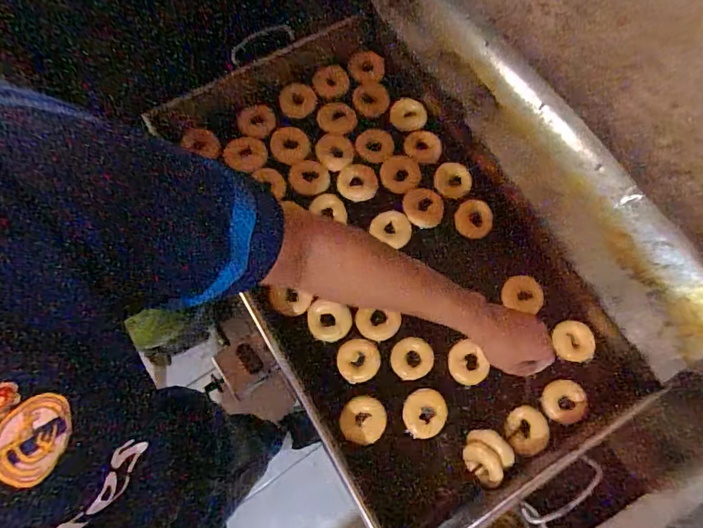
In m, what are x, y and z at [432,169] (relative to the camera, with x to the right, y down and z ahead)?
(0.155, -0.178, 0.845)

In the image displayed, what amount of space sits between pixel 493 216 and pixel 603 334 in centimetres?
27.0

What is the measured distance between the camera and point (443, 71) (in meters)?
0.82

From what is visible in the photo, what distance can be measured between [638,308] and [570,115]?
1.060 feet

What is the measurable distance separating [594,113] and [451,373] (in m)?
0.47

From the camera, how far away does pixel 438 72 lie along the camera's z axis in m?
0.83

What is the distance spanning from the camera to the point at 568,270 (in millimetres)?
730

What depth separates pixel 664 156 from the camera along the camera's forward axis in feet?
1.94

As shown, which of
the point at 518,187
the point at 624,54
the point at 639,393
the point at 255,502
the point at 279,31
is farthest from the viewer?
the point at 255,502

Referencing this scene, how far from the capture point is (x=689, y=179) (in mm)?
576

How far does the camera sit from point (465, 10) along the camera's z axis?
74.6 centimetres

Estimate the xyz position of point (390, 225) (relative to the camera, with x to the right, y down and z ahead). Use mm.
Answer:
(75, -73, 849)

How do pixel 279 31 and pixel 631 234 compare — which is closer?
pixel 631 234

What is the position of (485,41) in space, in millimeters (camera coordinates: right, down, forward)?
(228, -375, 751)

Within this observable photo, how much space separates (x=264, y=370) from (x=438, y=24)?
715 millimetres

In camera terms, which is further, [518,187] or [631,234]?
[518,187]

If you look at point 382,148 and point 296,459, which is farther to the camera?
point 296,459

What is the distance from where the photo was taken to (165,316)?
0.81 meters

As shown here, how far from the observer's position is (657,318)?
0.65 m

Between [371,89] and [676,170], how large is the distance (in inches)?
22.26

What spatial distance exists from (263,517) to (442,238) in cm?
113.7

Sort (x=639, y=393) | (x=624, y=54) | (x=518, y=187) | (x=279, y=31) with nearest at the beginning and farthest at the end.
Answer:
(x=624, y=54), (x=639, y=393), (x=518, y=187), (x=279, y=31)

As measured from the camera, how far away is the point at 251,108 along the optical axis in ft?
2.97
